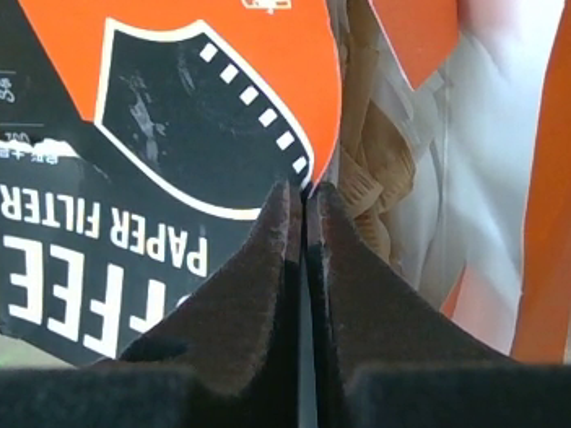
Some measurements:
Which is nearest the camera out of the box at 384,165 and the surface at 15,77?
the box at 384,165

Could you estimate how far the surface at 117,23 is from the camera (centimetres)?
roughly 14.2 centimetres

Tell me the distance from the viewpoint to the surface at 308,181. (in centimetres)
roughly 13.4 centimetres

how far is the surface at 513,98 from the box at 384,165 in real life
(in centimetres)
roughly 2.9 centimetres

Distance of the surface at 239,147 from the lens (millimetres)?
roughly 141 millimetres

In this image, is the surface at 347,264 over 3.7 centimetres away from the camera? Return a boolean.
true

